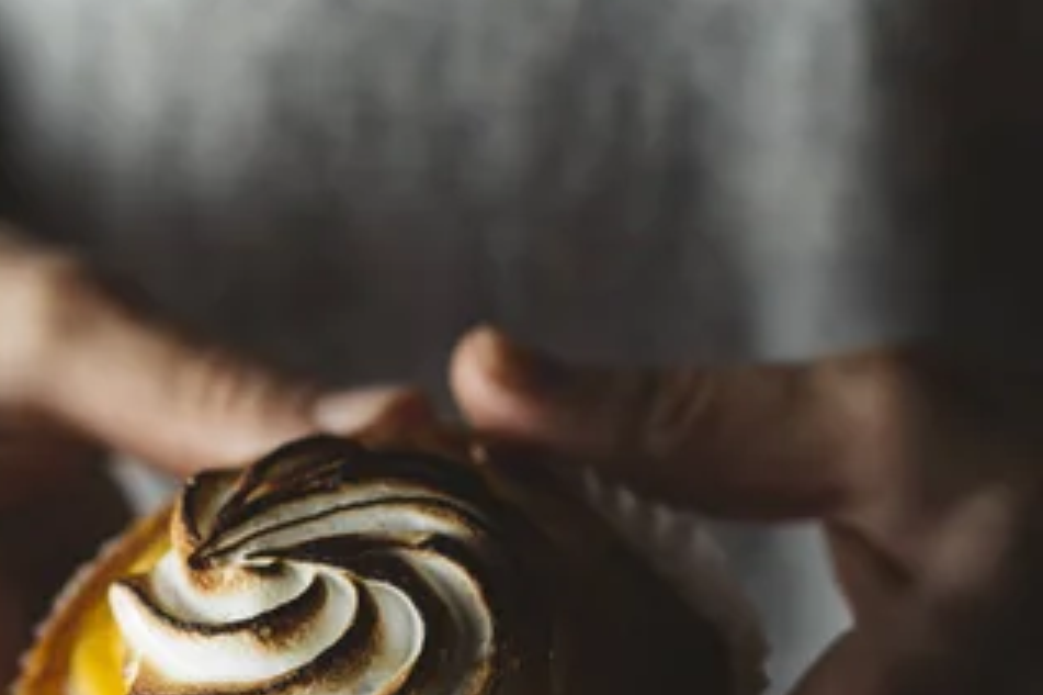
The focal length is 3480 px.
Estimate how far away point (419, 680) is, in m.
0.372
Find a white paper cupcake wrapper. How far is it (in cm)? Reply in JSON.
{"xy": [702, 597], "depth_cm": 41.9}
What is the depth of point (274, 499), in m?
0.392
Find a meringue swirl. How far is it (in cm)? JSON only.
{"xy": [340, 634], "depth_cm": 37.6}
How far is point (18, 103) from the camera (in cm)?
47.8
